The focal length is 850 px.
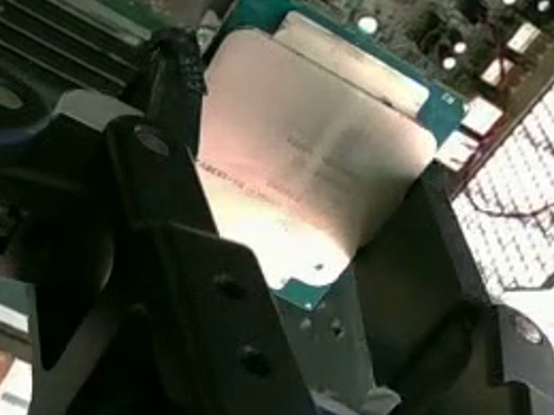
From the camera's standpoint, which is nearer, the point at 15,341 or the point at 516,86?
the point at 15,341

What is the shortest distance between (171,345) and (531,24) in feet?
1.05

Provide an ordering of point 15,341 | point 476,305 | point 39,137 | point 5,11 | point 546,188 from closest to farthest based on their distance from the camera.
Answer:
1. point 39,137
2. point 476,305
3. point 15,341
4. point 546,188
5. point 5,11

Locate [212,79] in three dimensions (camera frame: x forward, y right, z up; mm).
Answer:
(145, -11, 22)

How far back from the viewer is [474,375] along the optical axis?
116 mm

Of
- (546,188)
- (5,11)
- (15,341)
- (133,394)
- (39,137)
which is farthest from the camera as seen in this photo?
(5,11)

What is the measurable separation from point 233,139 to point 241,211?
0.01 meters

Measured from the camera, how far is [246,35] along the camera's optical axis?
141mm

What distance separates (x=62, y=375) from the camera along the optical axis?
0.329ft

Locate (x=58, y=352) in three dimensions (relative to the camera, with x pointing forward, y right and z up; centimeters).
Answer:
(10.6, -2.8, -1.8)

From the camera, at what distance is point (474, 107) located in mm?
369

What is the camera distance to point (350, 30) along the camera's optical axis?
144 mm

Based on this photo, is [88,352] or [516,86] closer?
[88,352]

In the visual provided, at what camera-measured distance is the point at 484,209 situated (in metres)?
0.36

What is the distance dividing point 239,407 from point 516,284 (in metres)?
0.24

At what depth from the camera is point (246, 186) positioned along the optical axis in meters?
0.16

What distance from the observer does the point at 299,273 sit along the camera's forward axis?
0.17m

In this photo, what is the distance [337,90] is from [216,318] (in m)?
0.07

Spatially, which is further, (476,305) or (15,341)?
(15,341)

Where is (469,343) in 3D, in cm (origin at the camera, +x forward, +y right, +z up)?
(12.5, 2.8, -2.0)

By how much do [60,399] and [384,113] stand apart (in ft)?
0.26

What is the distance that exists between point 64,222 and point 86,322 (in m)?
0.01

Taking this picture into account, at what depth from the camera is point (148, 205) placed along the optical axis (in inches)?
3.88
